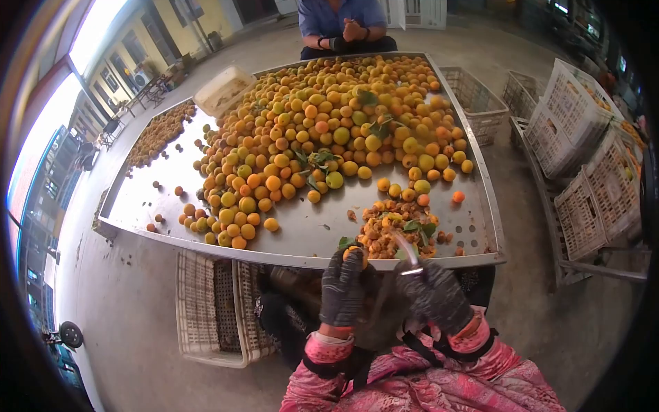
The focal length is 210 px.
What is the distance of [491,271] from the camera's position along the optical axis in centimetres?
39.0

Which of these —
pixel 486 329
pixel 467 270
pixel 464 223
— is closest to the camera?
pixel 486 329

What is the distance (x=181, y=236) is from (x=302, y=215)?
1.508ft

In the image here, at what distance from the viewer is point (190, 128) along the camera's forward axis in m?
0.977

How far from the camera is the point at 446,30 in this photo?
173.5cm

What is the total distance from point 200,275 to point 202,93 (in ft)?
3.200

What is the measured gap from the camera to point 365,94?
1.861ft

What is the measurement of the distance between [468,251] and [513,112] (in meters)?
1.265

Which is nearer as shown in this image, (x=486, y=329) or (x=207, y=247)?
(x=486, y=329)

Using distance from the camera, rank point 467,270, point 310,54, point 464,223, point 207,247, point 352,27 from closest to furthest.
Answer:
1. point 467,270
2. point 464,223
3. point 207,247
4. point 352,27
5. point 310,54

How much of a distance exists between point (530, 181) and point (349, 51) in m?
1.107

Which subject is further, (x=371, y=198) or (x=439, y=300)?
(x=371, y=198)

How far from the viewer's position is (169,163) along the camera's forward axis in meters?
0.891

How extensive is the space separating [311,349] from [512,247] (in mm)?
886

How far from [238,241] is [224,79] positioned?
988 millimetres

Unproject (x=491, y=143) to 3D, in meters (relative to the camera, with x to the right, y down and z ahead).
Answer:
(0.925, -0.345, 0.909)

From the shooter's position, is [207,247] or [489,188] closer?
[489,188]

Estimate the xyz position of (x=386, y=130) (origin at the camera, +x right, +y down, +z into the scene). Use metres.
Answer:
(0.155, -0.205, 0.538)

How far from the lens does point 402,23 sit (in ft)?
5.416

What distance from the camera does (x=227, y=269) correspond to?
93.9cm

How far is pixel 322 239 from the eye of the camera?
0.528m

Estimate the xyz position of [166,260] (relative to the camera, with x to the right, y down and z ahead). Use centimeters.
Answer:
(-108.4, 38.0, 107.5)

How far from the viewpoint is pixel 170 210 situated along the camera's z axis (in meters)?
0.693
